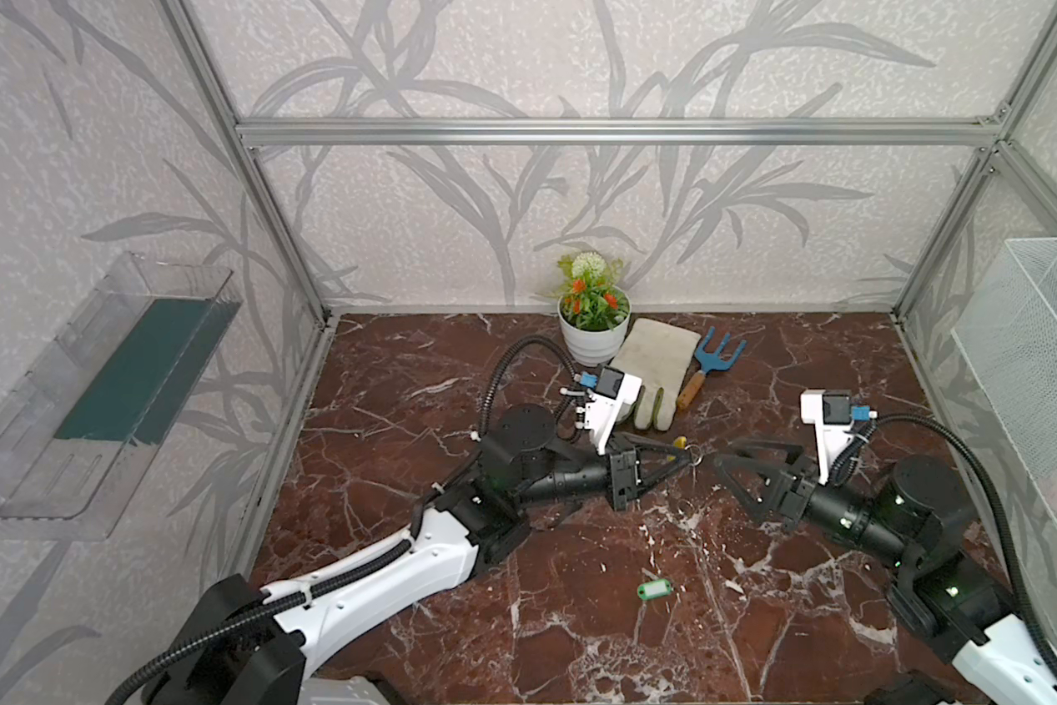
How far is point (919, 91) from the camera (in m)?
0.953
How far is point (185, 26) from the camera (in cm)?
83.1
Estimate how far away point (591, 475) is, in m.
0.643
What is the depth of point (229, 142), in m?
0.956
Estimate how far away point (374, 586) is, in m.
0.491
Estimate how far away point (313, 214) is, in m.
1.108
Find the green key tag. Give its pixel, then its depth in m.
(650, 590), 0.879 m
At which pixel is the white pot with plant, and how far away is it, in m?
(595, 306), 1.028 m
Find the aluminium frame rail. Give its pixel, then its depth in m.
(250, 129), 0.959 m
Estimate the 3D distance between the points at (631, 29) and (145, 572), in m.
0.988
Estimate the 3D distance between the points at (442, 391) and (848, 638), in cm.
75.3
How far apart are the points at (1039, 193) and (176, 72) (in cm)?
123.6
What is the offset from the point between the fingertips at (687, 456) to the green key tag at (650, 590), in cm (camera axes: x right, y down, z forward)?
-2.2, 22.0, 19.0
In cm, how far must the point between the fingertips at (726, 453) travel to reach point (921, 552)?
21.0
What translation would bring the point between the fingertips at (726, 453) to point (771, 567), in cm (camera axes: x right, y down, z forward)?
11.7, 20.1, 22.3
